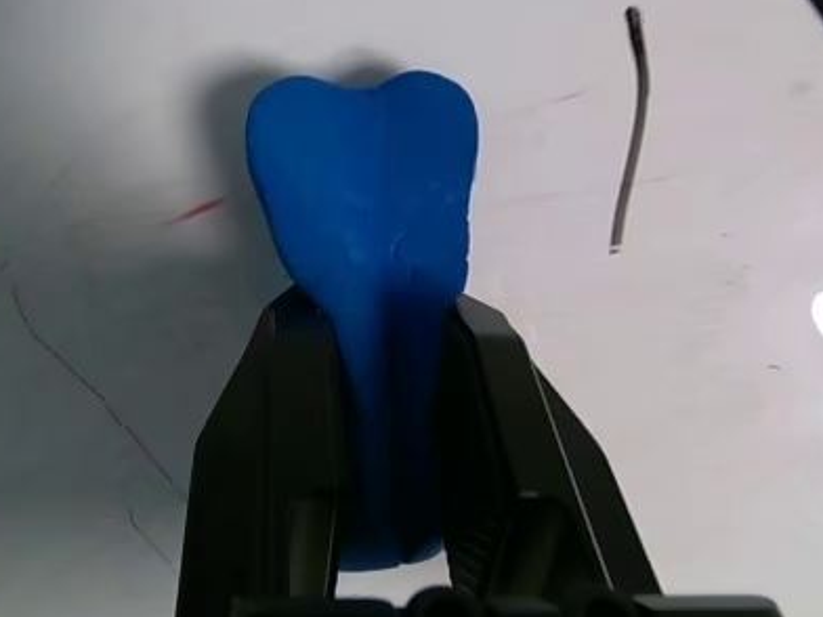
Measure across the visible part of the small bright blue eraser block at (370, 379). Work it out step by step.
True span ≈ 6.9 cm
Edge pixels: (360, 88), (378, 567)
Span in the image = √((378 - 360)² + (567 - 88)²) = 479 px
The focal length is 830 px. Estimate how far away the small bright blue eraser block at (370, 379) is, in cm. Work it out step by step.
Depth = focal length × true span / span in the image = 830 × 6.9 / 479 = 12.0 cm
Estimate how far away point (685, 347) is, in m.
0.151
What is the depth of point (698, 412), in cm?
15.3
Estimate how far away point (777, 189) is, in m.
0.146
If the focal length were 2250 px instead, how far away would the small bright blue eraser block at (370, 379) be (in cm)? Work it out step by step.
Depth = focal length × true span / span in the image = 2250 × 6.9 / 479 = 32.4 cm
